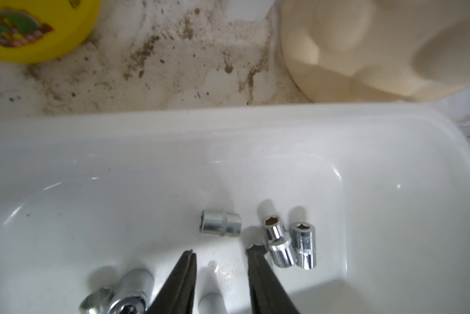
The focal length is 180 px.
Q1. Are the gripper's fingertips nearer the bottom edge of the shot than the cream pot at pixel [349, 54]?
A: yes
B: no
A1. A

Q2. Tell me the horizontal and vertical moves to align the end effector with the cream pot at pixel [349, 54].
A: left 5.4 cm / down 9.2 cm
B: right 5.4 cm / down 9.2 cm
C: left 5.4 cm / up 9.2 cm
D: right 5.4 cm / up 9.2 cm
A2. D

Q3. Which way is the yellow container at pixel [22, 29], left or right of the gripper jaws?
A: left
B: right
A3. A

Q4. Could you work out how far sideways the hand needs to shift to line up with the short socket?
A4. left 0.1 cm

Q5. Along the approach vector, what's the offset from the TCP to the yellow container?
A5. 0.7 cm

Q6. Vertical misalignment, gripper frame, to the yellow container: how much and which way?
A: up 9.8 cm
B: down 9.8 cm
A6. A

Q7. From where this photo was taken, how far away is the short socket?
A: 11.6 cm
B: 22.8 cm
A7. A

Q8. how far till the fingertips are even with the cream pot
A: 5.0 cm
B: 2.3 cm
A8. B

